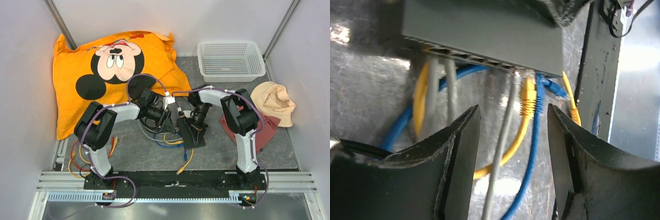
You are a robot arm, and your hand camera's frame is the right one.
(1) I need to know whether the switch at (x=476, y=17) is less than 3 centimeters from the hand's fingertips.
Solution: No.
